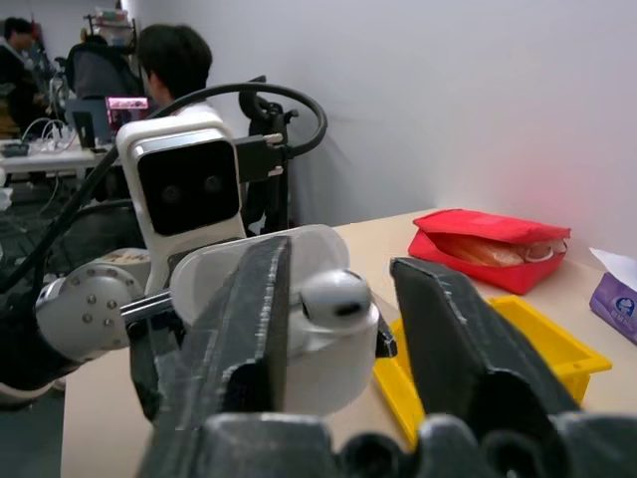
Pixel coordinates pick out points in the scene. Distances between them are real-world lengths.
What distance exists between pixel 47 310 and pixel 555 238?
661 millimetres

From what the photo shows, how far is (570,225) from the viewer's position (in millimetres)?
688

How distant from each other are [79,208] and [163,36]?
95.8 cm

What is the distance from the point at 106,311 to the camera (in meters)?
0.230

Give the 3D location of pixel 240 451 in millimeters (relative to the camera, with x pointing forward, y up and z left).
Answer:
(46, -25, 9)

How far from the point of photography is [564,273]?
64.9 centimetres

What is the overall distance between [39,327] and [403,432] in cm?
28.9

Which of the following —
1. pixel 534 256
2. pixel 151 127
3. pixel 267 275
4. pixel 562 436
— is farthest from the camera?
pixel 534 256

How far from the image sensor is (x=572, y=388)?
31.8 centimetres

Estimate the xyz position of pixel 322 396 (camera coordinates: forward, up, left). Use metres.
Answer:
(0.117, -0.048, -0.003)

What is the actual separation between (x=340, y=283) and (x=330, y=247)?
0.015 metres

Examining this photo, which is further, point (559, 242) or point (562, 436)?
point (559, 242)

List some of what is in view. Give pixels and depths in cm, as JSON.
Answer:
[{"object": "tiny white earbud", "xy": [335, 297], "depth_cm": 10.8}]

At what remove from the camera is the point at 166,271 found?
0.178 m

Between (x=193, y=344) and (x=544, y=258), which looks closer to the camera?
(x=193, y=344)

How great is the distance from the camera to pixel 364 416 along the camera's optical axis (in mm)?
353

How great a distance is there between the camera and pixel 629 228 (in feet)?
2.009

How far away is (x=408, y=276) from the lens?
0.093 metres
